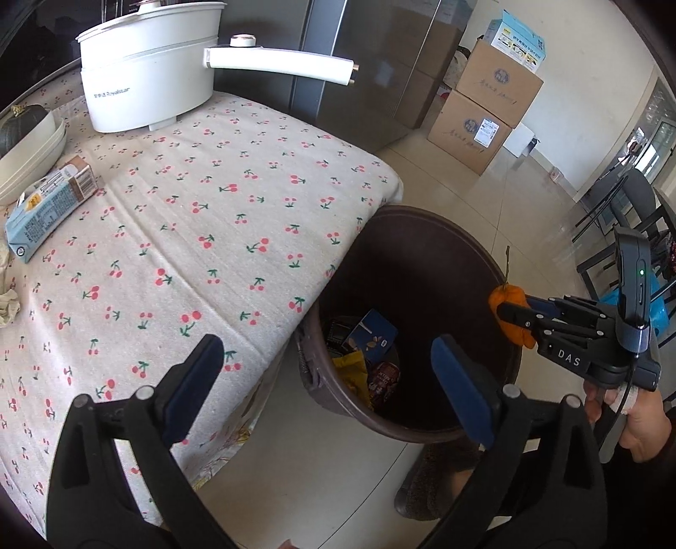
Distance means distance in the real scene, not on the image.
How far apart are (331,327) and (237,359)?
35.4 cm

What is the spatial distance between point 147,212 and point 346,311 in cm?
39.0

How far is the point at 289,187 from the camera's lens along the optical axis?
0.235 metres

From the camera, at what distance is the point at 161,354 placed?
0.129 m

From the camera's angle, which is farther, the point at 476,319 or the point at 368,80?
the point at 368,80

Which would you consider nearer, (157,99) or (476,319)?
(157,99)

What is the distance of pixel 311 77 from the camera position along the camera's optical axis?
27.9 centimetres

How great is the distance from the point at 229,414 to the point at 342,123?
22.07 inches

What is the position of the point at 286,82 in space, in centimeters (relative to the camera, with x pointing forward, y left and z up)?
(40.9, 7.8, 35.5)

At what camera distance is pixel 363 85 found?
0.456 meters

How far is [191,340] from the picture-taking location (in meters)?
0.139

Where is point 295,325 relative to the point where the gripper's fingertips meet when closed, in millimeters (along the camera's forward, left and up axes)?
(39, 21, -5)

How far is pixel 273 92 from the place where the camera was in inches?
17.33

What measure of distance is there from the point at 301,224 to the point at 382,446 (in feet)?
1.426

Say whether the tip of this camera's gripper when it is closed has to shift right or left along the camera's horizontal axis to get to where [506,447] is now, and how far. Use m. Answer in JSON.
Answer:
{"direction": "right", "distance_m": 0.046}

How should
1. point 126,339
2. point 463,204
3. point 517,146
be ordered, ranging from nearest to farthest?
point 126,339 → point 463,204 → point 517,146

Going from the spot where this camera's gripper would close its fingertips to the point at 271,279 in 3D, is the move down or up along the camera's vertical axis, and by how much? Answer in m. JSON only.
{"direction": "up", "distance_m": 0.025}

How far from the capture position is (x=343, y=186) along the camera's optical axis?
0.822 feet

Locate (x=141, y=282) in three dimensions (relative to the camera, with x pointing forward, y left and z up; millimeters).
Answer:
(151, 132, -12)

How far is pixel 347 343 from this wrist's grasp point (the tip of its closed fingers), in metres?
0.321

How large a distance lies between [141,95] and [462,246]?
18.17 inches

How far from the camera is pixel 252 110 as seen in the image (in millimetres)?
325

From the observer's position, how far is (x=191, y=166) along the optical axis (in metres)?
0.231

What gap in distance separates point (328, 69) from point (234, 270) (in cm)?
28.0

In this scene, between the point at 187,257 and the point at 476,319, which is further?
the point at 476,319

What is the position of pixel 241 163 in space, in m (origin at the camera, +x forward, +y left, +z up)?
(0.246, 0.089, 0.107)

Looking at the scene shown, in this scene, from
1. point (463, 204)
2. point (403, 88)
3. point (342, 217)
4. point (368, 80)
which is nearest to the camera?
point (342, 217)
